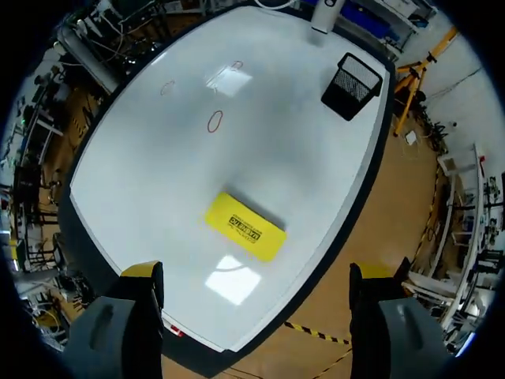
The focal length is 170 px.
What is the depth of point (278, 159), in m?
0.25
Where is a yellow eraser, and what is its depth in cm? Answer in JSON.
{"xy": [229, 216], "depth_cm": 21.6}
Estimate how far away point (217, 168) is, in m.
0.25
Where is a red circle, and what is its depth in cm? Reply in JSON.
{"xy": [216, 112], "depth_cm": 26.1}
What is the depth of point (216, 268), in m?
0.23
